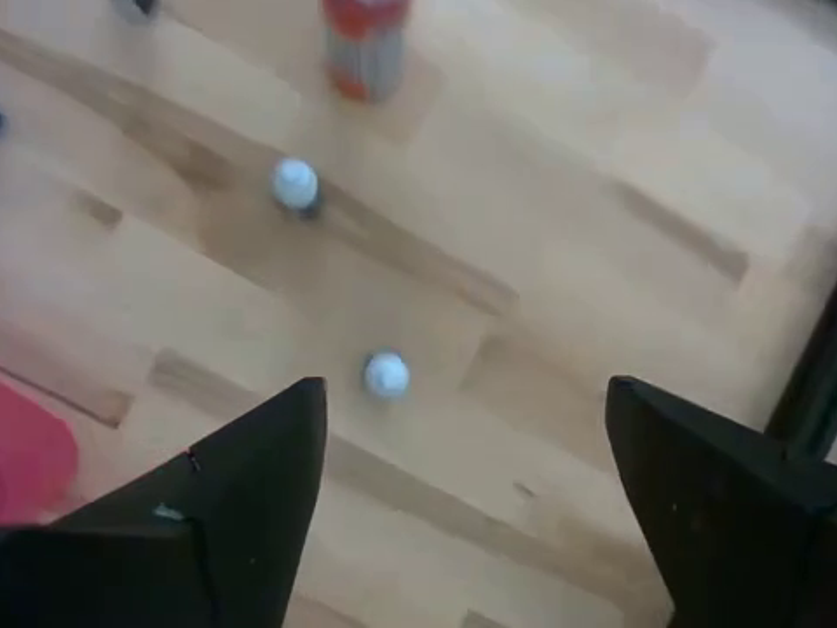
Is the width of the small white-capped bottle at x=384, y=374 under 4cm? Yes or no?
yes
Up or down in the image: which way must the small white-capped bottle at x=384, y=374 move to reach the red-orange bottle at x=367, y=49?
up
